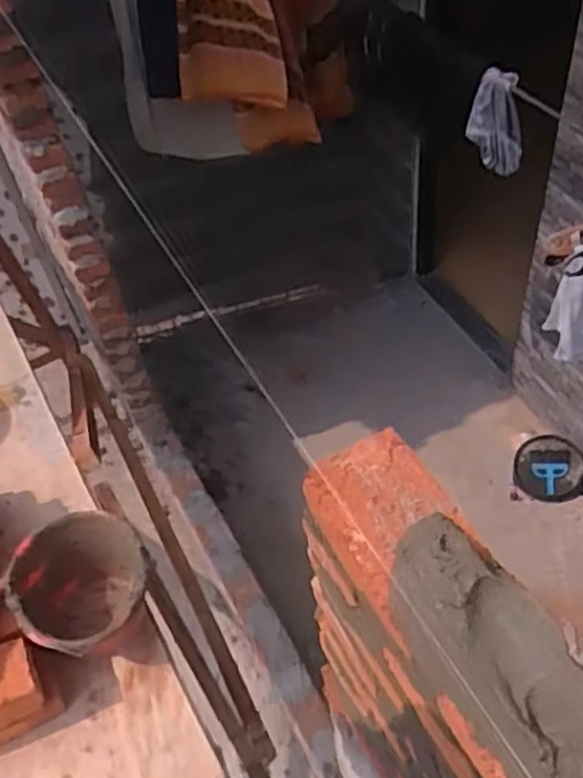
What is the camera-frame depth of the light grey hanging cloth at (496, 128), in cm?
171.0
